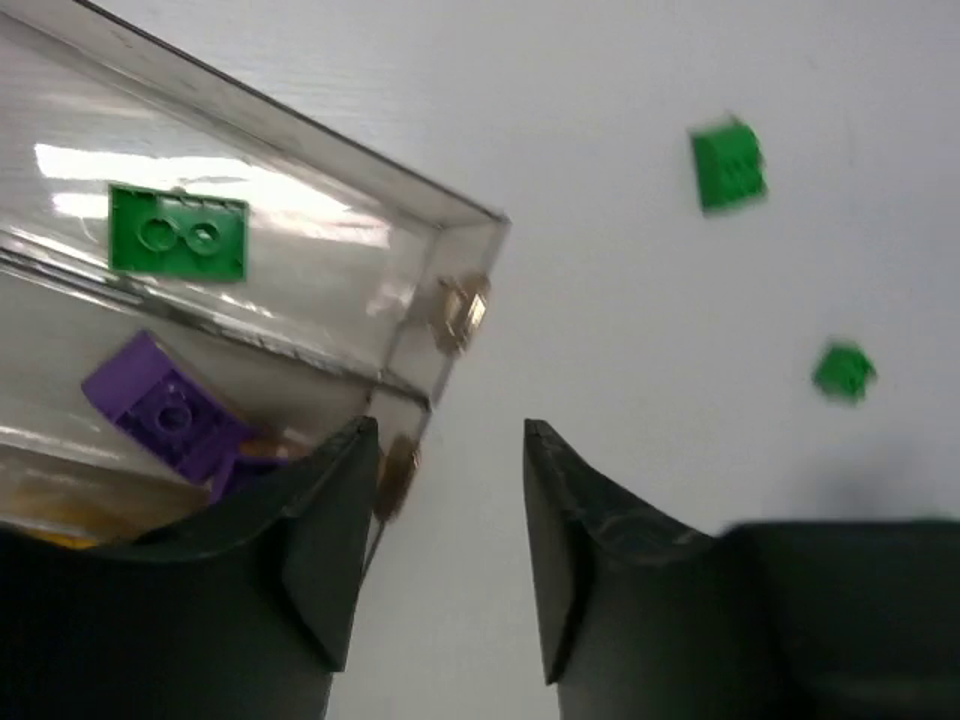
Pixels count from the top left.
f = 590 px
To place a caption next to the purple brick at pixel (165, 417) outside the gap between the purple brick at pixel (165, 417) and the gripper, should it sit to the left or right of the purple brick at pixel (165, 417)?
Left.

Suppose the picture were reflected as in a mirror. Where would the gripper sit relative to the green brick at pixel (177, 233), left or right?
Left.

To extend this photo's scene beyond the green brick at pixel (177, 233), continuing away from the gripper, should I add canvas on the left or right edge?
Left.

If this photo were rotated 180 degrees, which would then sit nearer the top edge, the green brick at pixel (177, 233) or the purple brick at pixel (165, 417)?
The purple brick.

